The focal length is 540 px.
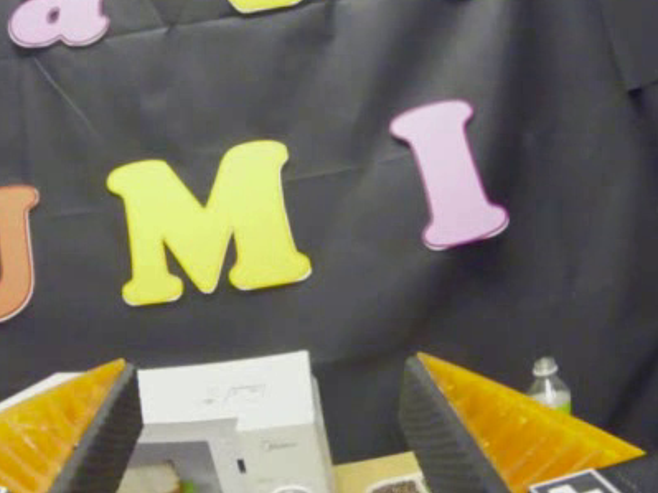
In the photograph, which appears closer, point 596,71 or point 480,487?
point 480,487

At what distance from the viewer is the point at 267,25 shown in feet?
3.179

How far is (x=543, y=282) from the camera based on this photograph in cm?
98.4

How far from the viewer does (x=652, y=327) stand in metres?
0.979

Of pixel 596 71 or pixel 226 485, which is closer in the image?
pixel 226 485

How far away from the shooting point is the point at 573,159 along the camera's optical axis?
98.6 centimetres

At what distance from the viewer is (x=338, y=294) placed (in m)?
0.965

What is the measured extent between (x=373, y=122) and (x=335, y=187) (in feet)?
0.522

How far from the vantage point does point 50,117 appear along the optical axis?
0.913 metres

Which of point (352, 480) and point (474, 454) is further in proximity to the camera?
point (352, 480)

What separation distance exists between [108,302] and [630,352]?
1.066m

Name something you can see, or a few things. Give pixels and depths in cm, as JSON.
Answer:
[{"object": "microwave oven", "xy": [246, 452], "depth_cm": 52.5}, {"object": "sandwich", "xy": [150, 487], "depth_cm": 65.3}]

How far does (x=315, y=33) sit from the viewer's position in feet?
3.210

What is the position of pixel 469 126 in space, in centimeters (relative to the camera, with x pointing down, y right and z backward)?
(-25.3, 27.7, -97.6)

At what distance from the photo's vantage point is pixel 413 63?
98.6cm

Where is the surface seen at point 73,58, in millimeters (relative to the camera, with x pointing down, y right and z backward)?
(-425, -519, -921)

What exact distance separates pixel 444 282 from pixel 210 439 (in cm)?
57.1

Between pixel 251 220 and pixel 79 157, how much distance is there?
366 millimetres
